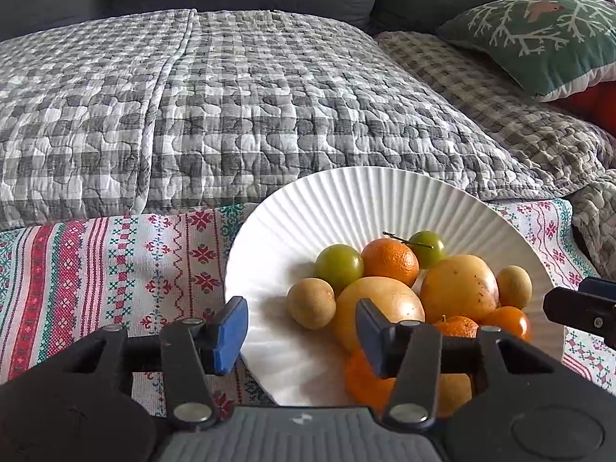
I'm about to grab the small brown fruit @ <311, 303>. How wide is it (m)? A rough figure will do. 0.03 m
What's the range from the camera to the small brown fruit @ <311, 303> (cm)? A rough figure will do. 19 cm
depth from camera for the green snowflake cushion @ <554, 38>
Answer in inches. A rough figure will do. 14 in
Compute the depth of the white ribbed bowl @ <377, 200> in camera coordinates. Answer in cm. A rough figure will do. 27 cm
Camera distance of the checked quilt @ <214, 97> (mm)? 301 mm
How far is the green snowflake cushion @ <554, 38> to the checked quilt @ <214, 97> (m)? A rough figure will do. 0.45 m
